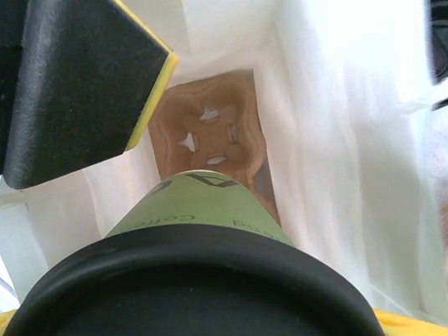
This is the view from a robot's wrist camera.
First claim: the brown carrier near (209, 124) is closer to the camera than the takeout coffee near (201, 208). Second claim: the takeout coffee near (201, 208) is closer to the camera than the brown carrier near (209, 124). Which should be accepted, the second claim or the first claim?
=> The second claim
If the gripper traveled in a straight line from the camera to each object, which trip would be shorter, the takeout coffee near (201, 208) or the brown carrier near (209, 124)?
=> The takeout coffee
